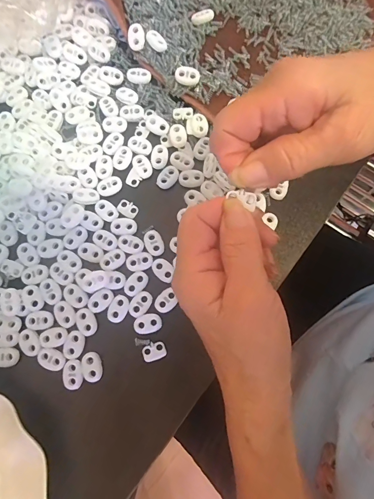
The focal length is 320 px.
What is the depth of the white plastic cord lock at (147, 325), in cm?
26.4
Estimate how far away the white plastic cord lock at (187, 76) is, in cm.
29.9
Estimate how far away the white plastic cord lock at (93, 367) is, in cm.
25.7
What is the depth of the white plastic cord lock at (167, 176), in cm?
29.0
